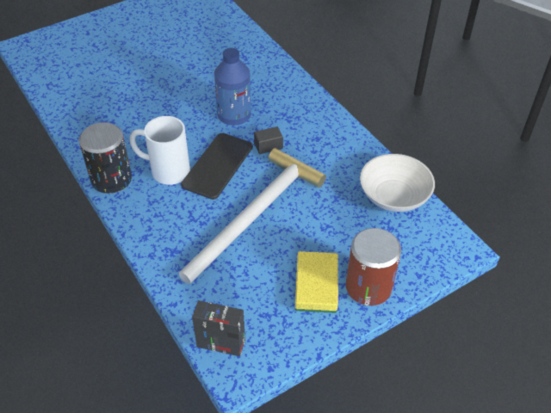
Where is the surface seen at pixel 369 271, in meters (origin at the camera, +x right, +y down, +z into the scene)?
(0.138, 0.095, 1.029)

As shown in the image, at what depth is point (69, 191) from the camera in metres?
2.084

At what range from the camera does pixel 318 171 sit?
125.4cm

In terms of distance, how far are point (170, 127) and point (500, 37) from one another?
5.711 ft

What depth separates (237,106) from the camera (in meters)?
1.332

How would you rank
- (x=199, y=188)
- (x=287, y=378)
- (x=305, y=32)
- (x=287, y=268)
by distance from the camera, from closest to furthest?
1. (x=287, y=378)
2. (x=287, y=268)
3. (x=199, y=188)
4. (x=305, y=32)

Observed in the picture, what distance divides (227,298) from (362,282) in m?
0.215

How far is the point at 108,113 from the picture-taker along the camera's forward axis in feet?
4.558

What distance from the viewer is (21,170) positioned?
7.013ft

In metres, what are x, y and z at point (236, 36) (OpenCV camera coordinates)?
(-0.086, -0.375, 1.553)

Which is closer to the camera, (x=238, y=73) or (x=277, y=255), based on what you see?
(x=277, y=255)

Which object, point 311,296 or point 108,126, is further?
point 108,126

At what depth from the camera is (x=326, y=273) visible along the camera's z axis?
1.112m

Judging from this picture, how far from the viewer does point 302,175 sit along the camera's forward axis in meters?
1.258

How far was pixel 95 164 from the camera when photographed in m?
1.192

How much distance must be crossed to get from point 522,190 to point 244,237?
1.200 meters

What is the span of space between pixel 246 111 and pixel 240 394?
572 mm

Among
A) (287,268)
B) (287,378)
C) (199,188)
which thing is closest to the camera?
(287,378)

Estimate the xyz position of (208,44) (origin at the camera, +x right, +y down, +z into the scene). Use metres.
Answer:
(-0.145, -0.354, 1.535)

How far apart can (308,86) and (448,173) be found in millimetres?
842

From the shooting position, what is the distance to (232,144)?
1321 mm

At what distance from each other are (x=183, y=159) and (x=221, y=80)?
0.169 m
